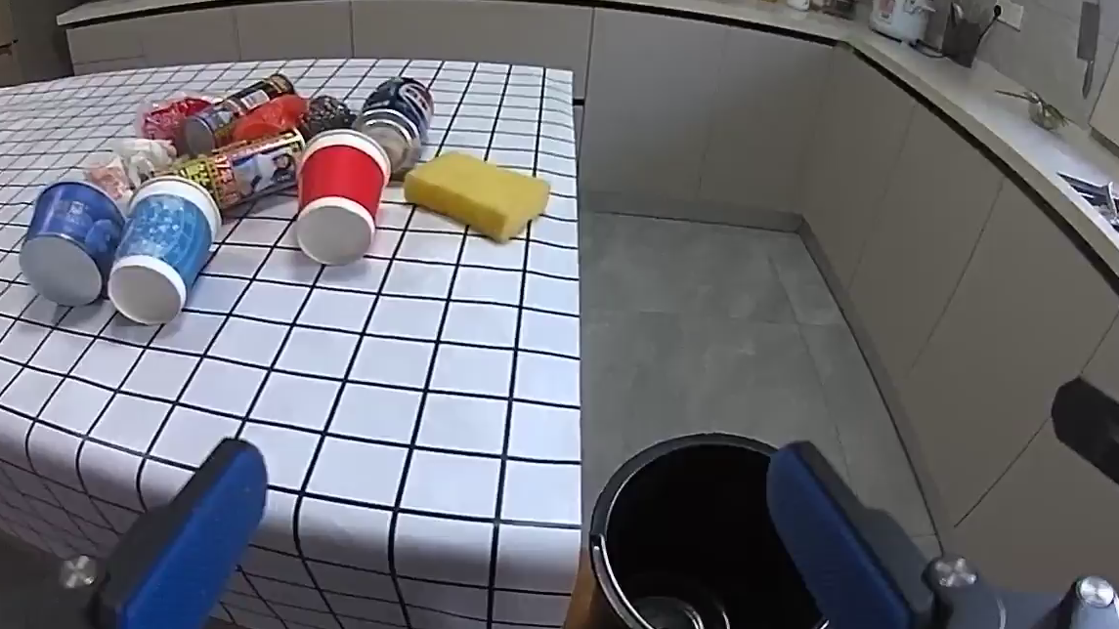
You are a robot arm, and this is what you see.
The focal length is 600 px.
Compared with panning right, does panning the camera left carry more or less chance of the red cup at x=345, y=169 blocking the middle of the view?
more

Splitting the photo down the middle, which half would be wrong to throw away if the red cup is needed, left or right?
left

